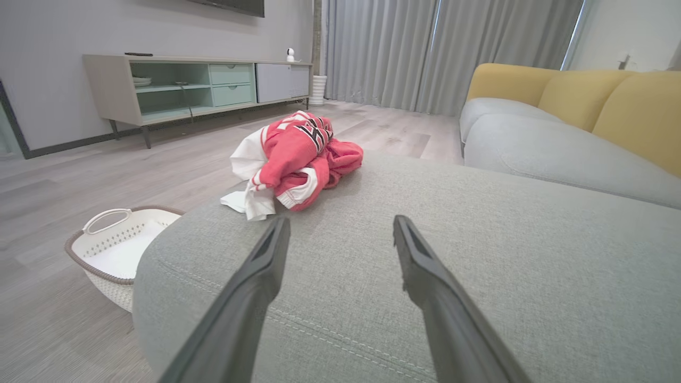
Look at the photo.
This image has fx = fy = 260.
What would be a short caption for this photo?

Gripper approaching crumpled clothing in a living room

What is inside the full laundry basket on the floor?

The basket on the floor actually looks empty.

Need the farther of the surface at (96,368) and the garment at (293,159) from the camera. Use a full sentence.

From the camera's viewpoint, the farther of the surface at (96,368) and the garment at (293,159) is the surface at (96,368).

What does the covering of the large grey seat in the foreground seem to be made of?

It seems to be made of woven fabric with stitched seams.

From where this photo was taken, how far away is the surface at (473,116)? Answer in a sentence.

The distance between the camera and the surface at (473,116) comes out to 1.77m.

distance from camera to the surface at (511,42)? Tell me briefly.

The scene depth at the surface at (511,42) is 2.93m.

